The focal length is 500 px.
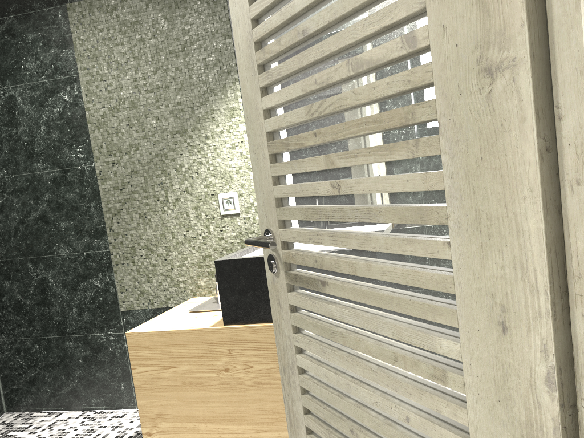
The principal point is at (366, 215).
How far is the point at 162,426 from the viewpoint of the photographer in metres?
2.53

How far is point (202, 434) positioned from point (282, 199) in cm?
160

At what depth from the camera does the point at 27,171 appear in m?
3.25

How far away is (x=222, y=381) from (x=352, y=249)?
5.09 ft

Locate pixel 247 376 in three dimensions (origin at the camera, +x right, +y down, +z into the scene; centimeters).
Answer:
(-57, 78, 240)

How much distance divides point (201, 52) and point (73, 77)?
880 mm

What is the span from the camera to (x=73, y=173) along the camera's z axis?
3.19m

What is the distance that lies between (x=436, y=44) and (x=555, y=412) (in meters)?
0.64

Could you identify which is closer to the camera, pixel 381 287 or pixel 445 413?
pixel 445 413

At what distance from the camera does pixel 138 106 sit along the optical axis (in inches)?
120

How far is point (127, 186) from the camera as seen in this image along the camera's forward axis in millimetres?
3125

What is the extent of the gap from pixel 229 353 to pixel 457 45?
2.01 meters

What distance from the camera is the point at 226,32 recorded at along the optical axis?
2.89 m

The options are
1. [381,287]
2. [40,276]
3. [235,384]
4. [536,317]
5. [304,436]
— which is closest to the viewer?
[536,317]

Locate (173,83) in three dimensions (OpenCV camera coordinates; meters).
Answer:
(-1.16, -0.79, 2.99)

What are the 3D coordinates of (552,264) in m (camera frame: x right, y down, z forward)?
(0.29, 0.08, 0.77)

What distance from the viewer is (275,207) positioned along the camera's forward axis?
1511 millimetres

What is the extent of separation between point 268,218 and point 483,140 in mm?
903

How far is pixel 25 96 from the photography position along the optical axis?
10.5ft

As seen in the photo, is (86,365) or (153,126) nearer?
(153,126)

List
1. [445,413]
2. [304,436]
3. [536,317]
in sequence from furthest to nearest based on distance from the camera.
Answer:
[304,436] → [445,413] → [536,317]

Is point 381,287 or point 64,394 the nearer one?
point 381,287

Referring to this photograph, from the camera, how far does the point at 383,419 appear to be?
1.22 meters
